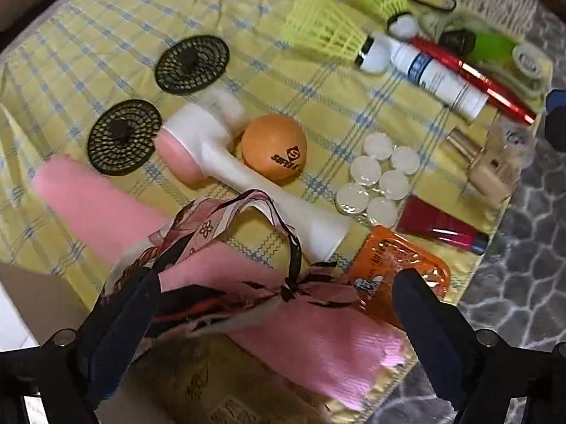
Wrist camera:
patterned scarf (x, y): (200,235)
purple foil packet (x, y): not in this picture
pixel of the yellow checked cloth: (80,68)
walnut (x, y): no walnut visible
